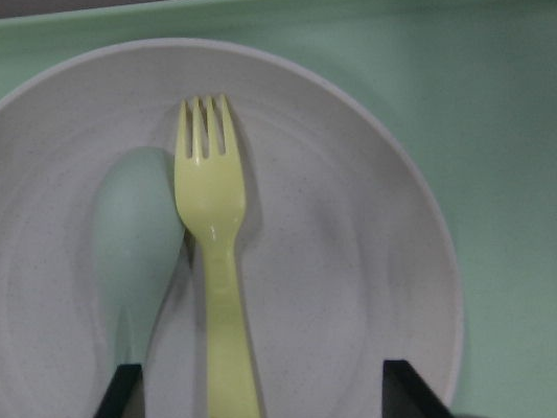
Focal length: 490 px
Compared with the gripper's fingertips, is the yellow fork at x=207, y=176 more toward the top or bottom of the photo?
top
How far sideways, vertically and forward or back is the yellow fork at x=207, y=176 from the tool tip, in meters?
left: 0.018 m; up: 0.067 m; forward: 0.020 m
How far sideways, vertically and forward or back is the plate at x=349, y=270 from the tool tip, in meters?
right: 0.036 m; up: 0.030 m; forward: 0.030 m
